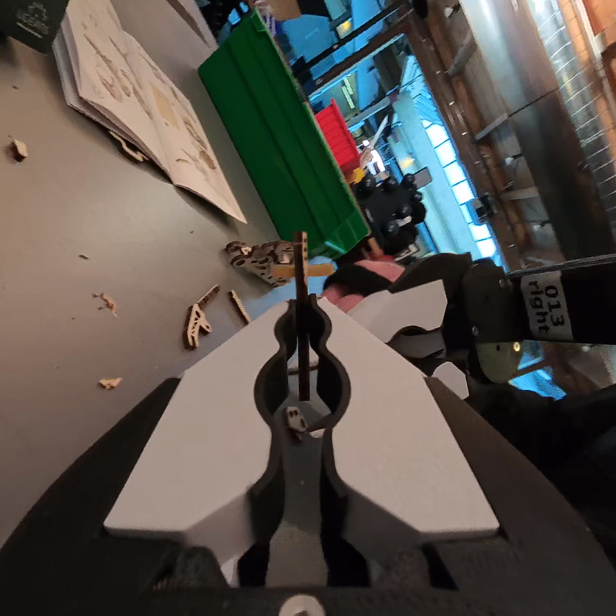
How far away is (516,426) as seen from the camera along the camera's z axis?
1.292 feet

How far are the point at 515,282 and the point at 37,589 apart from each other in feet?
0.878

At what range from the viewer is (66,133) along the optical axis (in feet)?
0.695

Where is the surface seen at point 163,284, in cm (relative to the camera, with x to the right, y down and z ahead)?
(-8.0, -1.1, 22.3)

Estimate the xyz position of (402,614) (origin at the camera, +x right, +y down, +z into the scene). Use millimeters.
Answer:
(12, 38, 46)

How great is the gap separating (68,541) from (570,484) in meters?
0.356

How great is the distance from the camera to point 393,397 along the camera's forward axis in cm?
8.8

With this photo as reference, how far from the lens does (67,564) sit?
0.181 feet

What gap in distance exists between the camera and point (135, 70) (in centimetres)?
33.0

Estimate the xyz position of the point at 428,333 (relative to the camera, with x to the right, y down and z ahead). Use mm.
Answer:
(65, 15, 216)

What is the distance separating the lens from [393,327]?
7.85 inches

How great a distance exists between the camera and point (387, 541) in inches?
2.47

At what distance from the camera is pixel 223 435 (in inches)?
3.05

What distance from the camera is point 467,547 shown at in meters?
0.058

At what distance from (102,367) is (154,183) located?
0.162 metres
